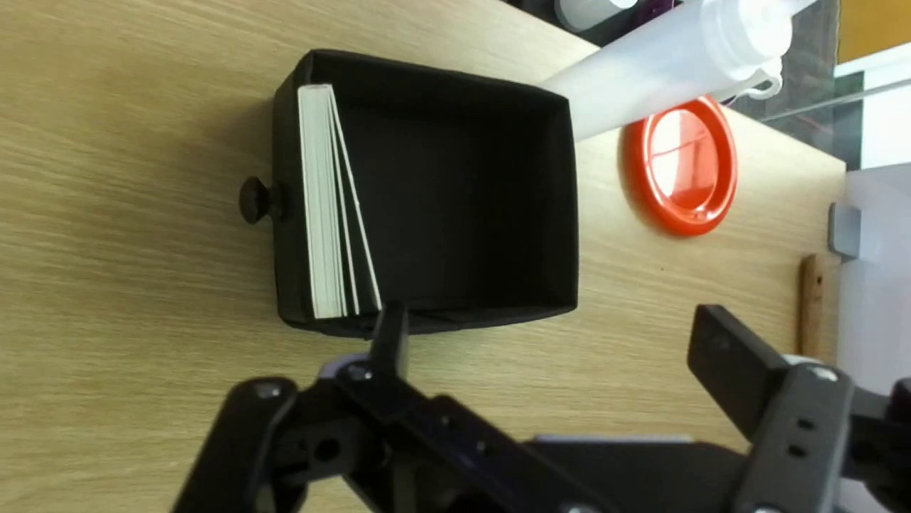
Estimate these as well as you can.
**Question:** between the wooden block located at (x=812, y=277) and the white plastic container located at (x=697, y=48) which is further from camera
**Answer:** wooden block

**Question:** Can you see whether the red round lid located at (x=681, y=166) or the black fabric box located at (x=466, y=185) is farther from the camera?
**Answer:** red round lid

